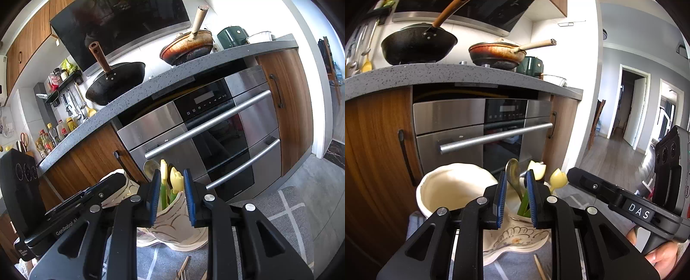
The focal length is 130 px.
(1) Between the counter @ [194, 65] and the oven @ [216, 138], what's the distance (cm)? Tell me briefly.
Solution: Just about 24.8 centimetres.
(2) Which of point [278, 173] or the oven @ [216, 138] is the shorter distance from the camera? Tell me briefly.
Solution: The oven @ [216, 138], by the look of it.
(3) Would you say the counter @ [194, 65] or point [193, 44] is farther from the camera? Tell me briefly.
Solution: Looks like point [193, 44].
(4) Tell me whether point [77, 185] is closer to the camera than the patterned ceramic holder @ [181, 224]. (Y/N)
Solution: N
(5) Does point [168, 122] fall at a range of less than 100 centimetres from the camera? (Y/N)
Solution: Y
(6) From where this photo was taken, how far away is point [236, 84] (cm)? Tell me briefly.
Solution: 38.9 centimetres or so.
